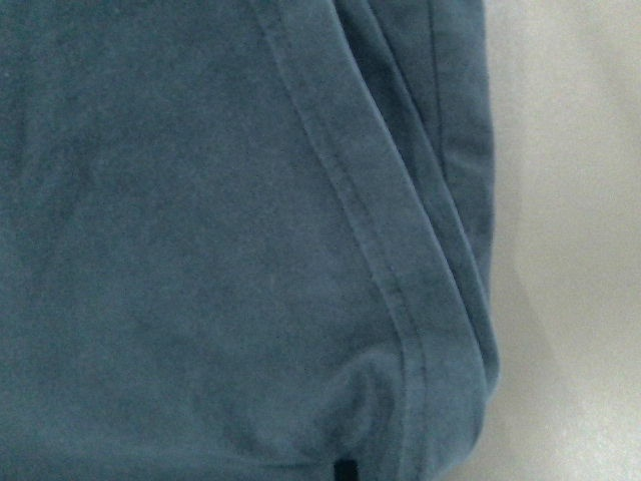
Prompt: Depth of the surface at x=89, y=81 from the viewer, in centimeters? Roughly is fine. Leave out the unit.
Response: 14

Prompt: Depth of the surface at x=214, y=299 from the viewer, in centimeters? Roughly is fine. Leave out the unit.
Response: 14

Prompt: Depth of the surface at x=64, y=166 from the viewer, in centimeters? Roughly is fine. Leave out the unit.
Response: 14

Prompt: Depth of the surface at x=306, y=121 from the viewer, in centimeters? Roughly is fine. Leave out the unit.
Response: 13

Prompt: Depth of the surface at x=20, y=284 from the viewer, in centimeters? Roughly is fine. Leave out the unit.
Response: 15

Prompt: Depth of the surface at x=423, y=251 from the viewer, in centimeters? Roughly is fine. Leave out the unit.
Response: 14

